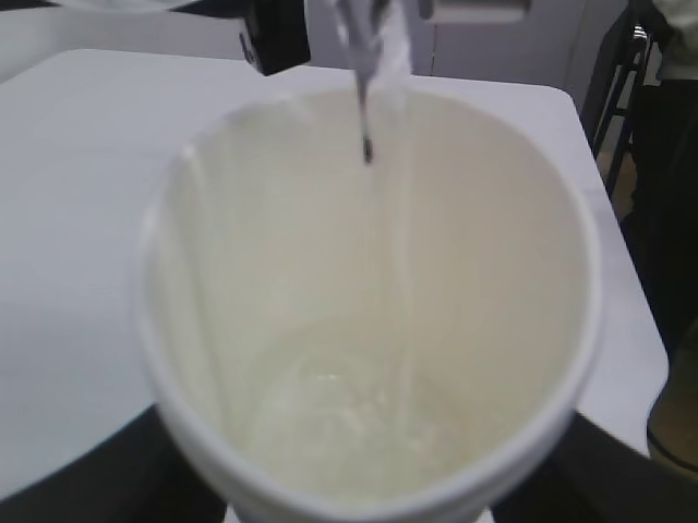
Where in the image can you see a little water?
[360, 408]

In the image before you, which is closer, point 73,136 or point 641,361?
point 641,361

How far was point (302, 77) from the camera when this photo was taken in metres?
0.59

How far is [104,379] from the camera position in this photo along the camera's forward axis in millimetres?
265

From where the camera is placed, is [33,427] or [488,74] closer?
[33,427]

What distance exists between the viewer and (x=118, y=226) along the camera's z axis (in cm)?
36.7

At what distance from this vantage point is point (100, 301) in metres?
0.31

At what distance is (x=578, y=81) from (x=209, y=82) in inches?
47.49

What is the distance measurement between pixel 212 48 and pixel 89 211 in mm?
479

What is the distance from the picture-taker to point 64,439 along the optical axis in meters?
0.24

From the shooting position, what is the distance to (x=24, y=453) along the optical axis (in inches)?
9.18

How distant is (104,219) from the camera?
0.37 meters

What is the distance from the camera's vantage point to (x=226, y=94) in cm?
54.9

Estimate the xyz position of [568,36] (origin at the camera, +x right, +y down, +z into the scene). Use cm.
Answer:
(56.9, -53.7, 140.2)

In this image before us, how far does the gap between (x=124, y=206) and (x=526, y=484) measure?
36.4cm

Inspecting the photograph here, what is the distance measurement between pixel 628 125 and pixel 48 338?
1.09 m

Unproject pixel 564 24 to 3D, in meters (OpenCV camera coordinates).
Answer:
(0.552, -0.563, 1.388)

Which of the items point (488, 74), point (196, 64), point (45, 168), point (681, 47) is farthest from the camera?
point (488, 74)
